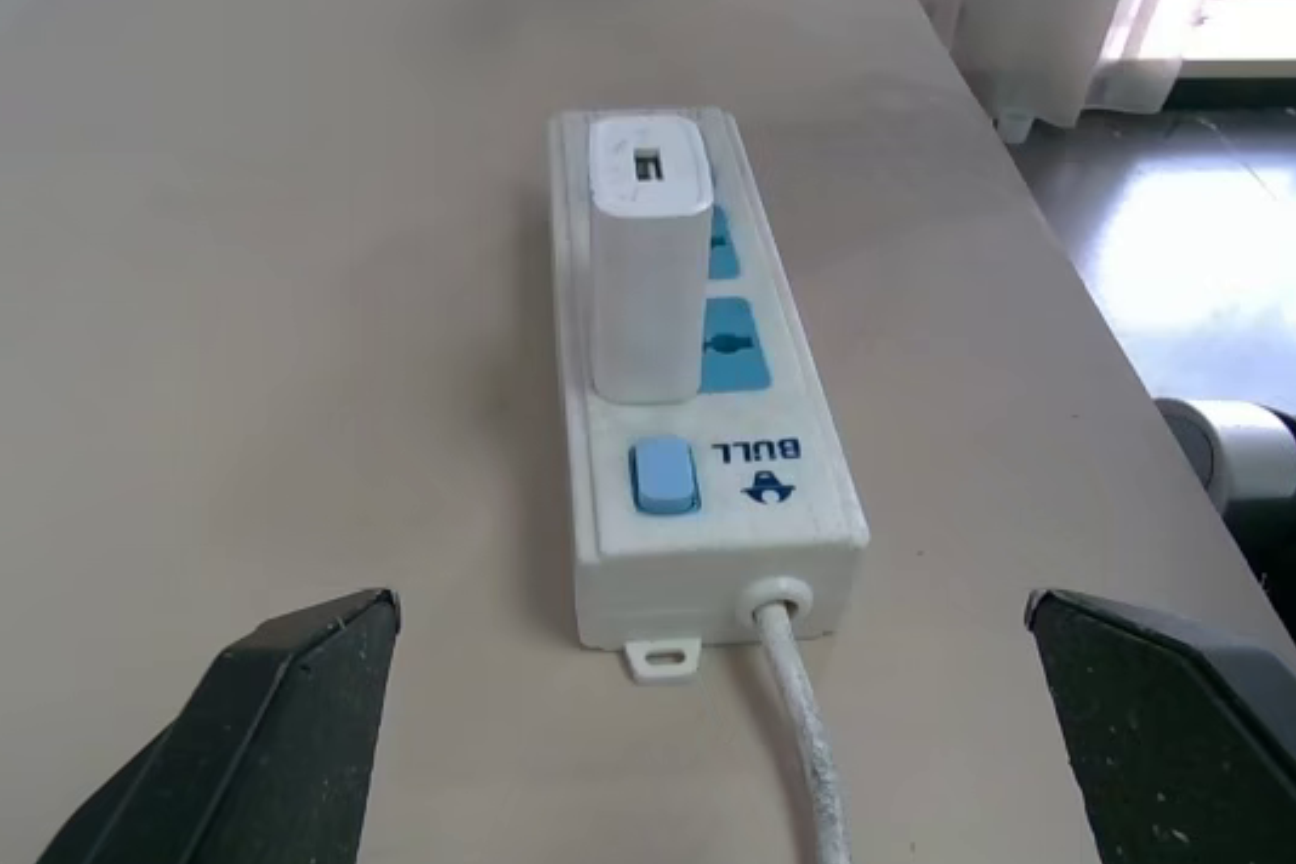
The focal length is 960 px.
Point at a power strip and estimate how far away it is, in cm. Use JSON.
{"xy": [712, 501], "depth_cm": 18.6}
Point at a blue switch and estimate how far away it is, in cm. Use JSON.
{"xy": [663, 484], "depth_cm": 18.4}
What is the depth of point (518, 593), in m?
0.215
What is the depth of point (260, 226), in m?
0.295
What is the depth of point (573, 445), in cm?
19.6
